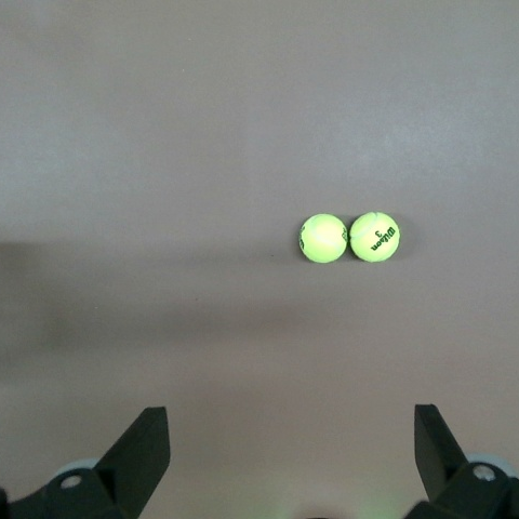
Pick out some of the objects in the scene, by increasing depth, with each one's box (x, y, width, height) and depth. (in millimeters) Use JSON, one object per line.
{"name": "yellow tennis ball", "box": [350, 212, 50, 50], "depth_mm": 552}
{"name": "yellow tennis ball", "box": [300, 214, 48, 49], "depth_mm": 557}

